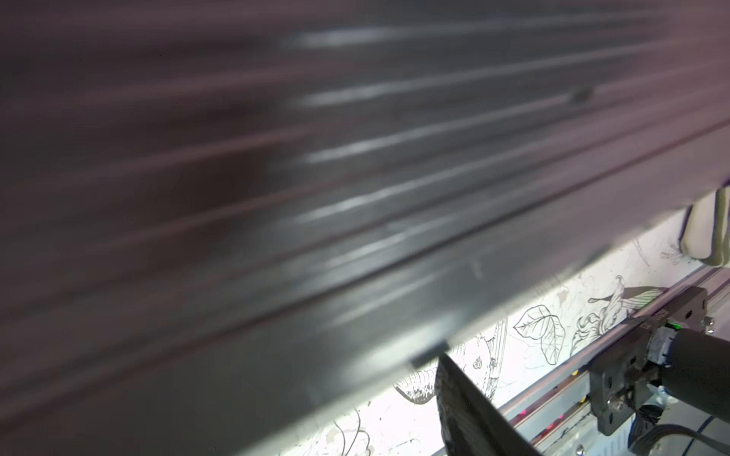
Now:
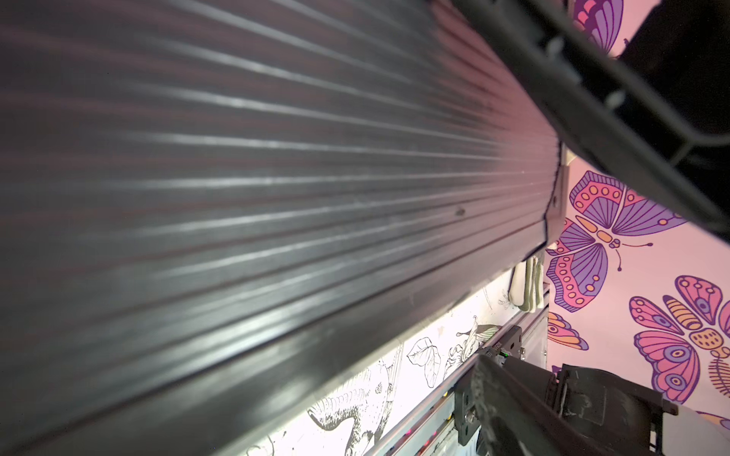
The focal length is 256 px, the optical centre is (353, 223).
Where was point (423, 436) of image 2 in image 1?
[544, 419]
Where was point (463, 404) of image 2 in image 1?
[604, 387]
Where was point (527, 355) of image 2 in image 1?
[719, 327]
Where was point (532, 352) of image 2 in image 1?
[726, 323]
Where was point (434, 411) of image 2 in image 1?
[559, 391]
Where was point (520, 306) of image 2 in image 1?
[704, 258]
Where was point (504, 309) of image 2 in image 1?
[672, 264]
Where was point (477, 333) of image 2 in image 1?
[624, 298]
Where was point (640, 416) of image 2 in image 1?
out of view
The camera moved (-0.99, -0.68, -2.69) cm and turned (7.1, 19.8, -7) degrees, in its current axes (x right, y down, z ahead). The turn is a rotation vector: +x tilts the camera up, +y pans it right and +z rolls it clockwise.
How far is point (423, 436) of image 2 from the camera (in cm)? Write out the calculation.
Same point in image 1: (544, 419)
Lens distortion: small, but non-square pixels can throw off triangulation
Depth by eye ≈ 25.1 cm
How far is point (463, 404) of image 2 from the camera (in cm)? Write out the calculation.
Same point in image 1: (604, 387)
Lens distortion: small, but non-square pixels can throw off triangulation
Depth by eye ≈ 28.5 cm
